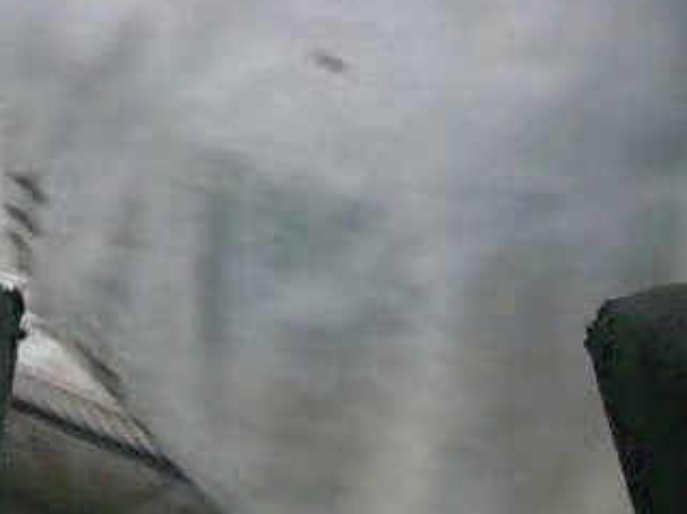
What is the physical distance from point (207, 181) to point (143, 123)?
0.025m

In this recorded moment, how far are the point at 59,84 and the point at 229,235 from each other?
7.2 centimetres

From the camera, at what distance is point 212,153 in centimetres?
18.0

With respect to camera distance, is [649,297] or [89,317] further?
[89,317]

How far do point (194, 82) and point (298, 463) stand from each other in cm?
8.3

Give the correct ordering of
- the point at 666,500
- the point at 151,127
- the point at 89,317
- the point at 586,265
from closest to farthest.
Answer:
1. the point at 666,500
2. the point at 586,265
3. the point at 151,127
4. the point at 89,317

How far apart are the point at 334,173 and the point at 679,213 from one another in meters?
0.059

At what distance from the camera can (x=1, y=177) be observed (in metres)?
0.249

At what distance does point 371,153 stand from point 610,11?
0.164 ft

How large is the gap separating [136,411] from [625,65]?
0.486 feet

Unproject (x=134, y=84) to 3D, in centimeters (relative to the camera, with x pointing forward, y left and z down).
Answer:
(19.6, 4.7, -3.9)

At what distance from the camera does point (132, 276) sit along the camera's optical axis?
20.6cm

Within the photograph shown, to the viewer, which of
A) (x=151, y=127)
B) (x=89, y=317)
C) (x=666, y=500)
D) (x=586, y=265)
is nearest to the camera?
(x=666, y=500)

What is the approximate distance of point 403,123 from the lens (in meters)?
0.163

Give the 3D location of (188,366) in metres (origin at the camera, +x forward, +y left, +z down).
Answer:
(0.198, 0.035, 0.025)

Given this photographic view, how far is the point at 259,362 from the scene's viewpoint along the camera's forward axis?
18.2 cm

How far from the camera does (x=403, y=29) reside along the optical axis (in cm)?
17.0

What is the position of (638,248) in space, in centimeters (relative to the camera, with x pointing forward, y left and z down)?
(15.3, -4.9, -0.1)

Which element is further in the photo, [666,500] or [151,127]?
[151,127]

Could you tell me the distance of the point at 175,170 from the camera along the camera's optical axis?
18.8 cm

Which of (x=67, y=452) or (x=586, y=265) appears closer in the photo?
(x=586, y=265)

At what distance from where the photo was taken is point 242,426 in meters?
0.191

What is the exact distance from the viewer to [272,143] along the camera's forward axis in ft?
0.566
